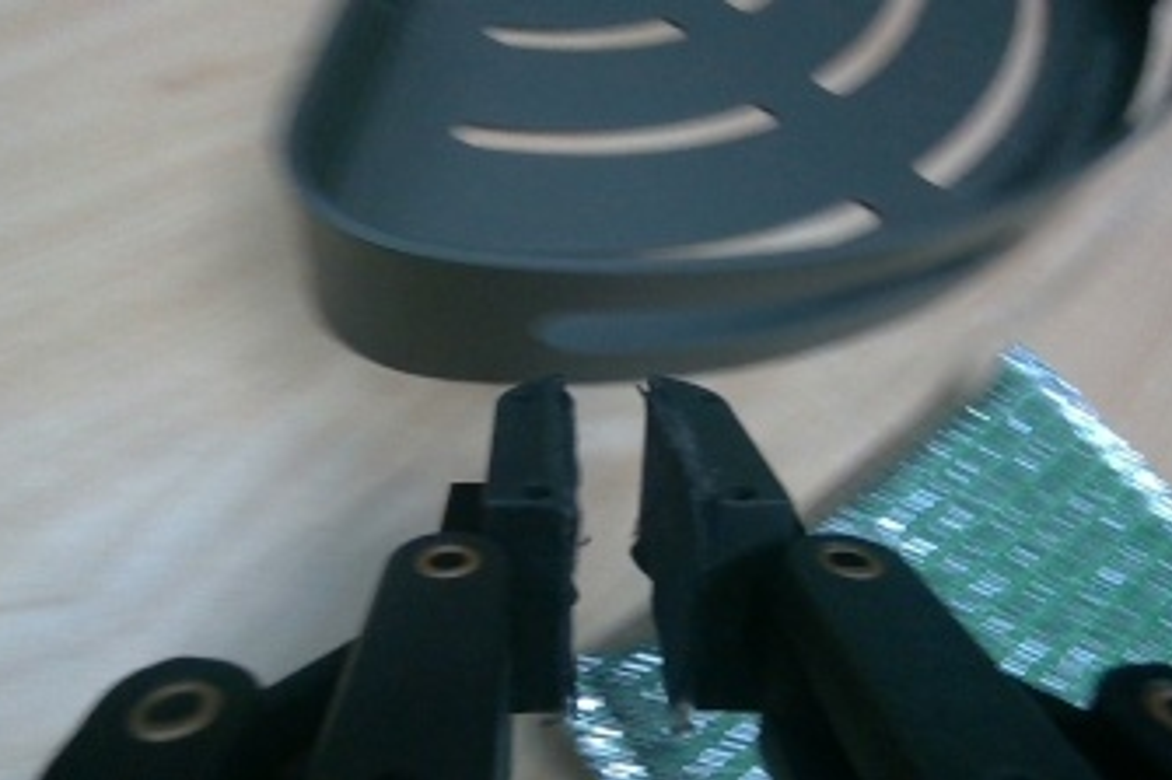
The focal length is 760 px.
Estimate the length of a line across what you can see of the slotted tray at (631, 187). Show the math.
True size ≈ 15.0 cm
Opposite edges: (299, 190), (1061, 190)
Size in pixels = 1061 − 299 = 762 px
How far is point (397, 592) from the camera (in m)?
0.069
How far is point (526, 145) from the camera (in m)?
0.193
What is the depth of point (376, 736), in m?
0.053
